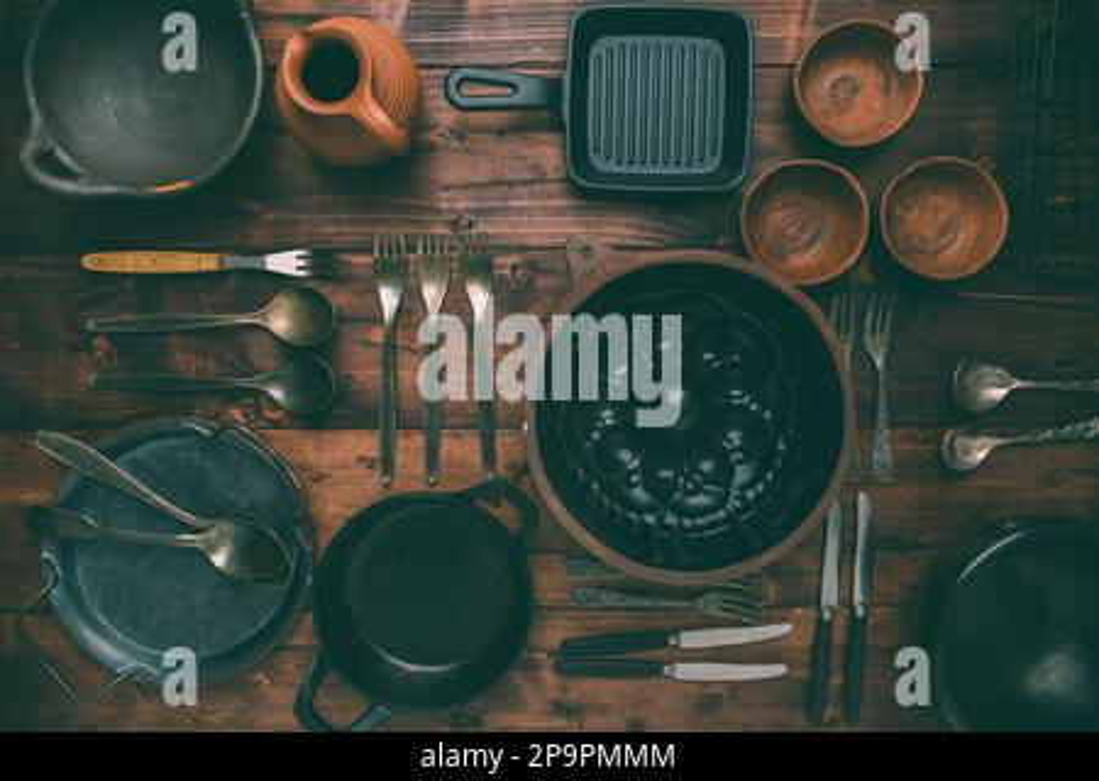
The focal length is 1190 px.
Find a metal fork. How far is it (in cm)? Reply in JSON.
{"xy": [389, 311], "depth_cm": 94.2}
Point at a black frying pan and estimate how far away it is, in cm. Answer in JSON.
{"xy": [421, 604], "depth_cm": 94.8}
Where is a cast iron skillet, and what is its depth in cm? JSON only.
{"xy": [721, 428], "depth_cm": 91.9}
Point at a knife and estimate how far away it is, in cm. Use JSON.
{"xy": [670, 640], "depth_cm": 94.6}
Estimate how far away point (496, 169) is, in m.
0.954
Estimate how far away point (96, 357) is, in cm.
96.0
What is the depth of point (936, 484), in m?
0.956
